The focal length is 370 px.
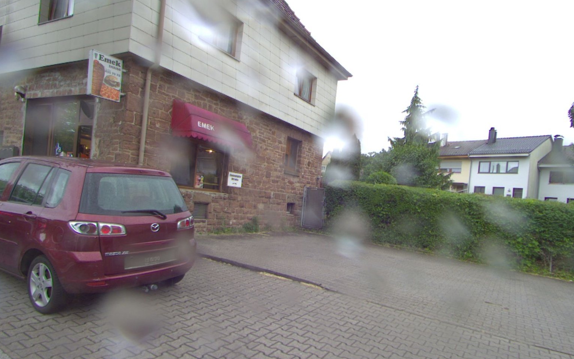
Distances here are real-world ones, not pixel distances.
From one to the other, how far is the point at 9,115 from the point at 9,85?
0.90m

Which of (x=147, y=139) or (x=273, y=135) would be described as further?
(x=273, y=135)

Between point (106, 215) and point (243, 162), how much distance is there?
8.15m

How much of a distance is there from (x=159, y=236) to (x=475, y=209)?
407 inches

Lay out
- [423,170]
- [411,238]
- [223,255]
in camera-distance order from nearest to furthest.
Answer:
1. [223,255]
2. [411,238]
3. [423,170]

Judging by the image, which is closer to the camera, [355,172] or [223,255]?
[223,255]

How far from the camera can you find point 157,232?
13.4 feet

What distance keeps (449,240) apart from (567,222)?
3240 millimetres

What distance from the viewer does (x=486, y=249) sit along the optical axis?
1094 centimetres

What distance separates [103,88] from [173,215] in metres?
5.10

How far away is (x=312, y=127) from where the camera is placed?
14.8 m

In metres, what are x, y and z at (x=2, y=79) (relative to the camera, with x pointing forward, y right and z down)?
(11.84, -8.39, -2.82)

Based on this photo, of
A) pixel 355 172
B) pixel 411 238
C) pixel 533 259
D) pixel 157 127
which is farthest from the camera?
pixel 355 172

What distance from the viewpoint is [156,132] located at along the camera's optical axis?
917 cm

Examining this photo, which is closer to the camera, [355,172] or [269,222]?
[269,222]

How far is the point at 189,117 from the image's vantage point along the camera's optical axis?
9.17m

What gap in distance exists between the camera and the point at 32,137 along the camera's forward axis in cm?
1110

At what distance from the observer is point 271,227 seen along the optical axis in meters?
13.0

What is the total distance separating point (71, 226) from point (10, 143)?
983 centimetres

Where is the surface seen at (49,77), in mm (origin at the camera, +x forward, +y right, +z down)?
(10404, -6199, -2551)

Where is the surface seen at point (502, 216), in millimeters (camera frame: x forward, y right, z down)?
(10847, 6610, 1081)

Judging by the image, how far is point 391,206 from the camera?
12672 millimetres

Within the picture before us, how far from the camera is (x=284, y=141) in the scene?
541 inches
